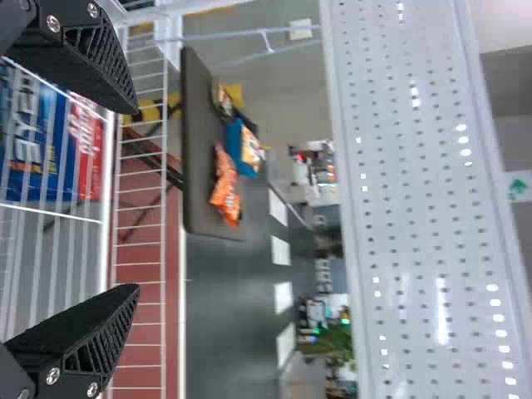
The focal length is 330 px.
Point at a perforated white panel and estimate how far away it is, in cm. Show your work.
Position in the image: (424, 199)
Opposite edges: (342, 208), (506, 191)
Size in pixels = √((506 − 342)² + (208 − 191)²) = 165 px
Physical size ≈ 19.0 cm
Depth = focal length × physical size ÷ size in pixels = 330 × 19.0 ÷ 165 = 38.0 cm
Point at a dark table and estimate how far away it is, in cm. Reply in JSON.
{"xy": [199, 150], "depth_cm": 131.3}
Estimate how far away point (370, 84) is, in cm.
43.4
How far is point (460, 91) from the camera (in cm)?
41.0
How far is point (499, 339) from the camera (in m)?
0.349
